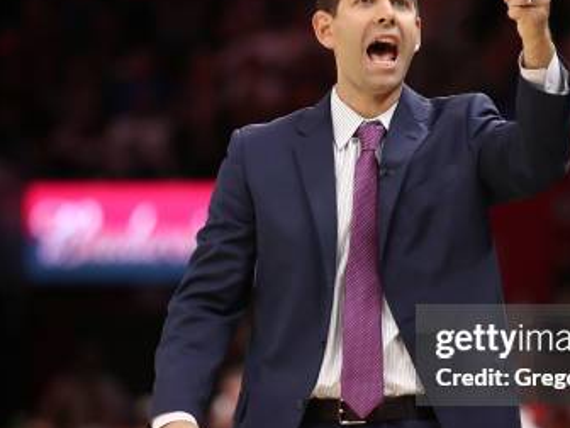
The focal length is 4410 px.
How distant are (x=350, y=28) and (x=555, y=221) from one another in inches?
778

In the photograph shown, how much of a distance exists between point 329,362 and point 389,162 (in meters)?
0.43

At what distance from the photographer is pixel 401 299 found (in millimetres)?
8318

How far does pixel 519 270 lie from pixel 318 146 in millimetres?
18849

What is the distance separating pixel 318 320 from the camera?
835cm

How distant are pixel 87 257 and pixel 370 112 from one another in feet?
68.0

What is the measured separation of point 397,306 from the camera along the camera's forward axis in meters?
8.31

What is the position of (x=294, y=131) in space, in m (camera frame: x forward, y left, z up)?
(8.77, -0.02, 0.16)

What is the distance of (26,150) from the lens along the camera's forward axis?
31880mm

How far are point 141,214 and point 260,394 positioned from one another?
20.9 m

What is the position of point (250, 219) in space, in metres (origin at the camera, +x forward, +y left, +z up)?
(8.66, 0.07, -0.01)

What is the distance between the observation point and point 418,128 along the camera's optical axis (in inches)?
340

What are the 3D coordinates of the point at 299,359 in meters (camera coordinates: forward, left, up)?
(8.32, -0.03, -0.27)

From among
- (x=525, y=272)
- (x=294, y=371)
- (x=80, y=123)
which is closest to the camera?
(x=294, y=371)

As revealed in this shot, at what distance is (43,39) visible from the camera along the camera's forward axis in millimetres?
34901

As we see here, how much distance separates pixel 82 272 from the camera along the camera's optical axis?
29.4m

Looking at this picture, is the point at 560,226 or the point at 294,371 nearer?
the point at 294,371

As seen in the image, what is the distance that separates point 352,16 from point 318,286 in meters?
0.53

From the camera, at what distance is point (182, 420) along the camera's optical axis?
8.24m

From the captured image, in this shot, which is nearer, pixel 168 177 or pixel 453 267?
pixel 453 267

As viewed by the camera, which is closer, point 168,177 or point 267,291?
point 267,291

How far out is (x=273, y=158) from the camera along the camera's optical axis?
870 cm

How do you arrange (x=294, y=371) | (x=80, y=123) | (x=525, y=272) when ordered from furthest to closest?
(x=80, y=123)
(x=525, y=272)
(x=294, y=371)
